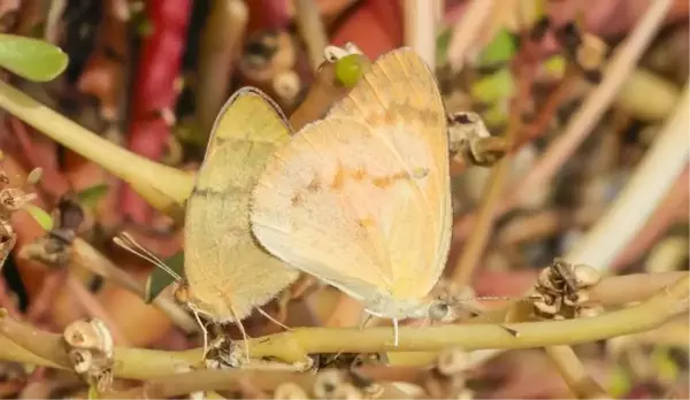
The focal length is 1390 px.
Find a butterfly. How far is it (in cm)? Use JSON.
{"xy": [366, 192], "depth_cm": 11.7}
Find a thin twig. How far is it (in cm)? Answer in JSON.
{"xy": [496, 178], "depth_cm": 13.8}
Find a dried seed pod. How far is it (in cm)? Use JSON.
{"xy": [474, 140], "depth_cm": 11.7}
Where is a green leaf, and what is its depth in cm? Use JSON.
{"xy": [163, 276], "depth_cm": 11.7}
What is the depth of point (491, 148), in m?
0.116
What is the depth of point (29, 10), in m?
0.127
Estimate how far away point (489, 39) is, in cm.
15.2
